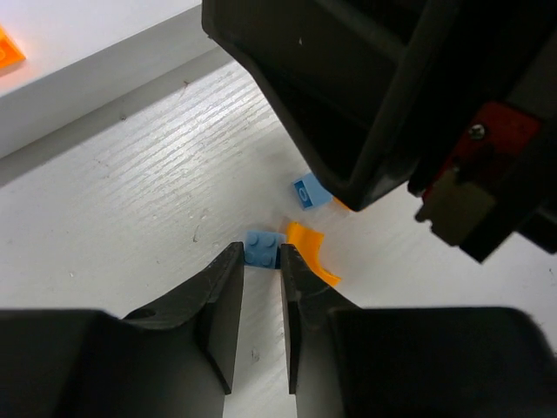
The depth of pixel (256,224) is 16.3 centimeters.
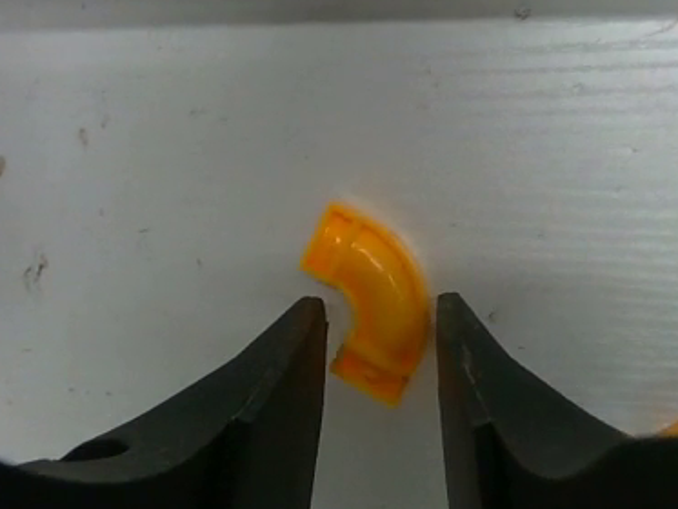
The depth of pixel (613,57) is 13.9 centimeters.
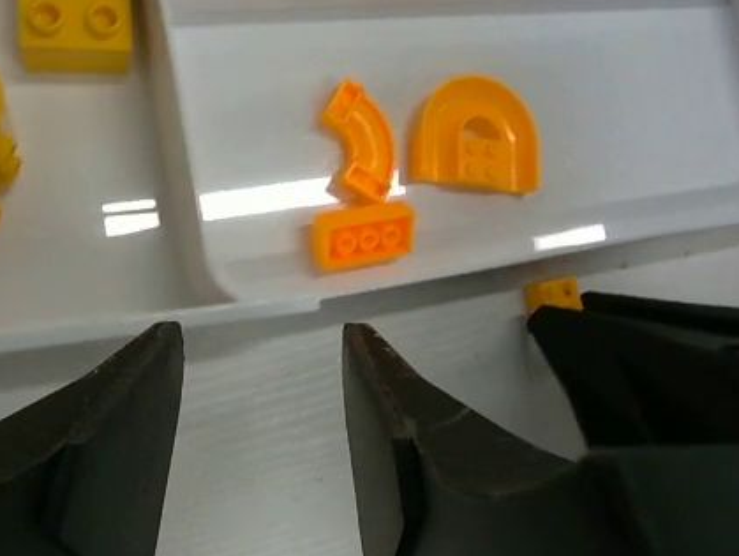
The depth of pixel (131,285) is 20.6 centimeters.
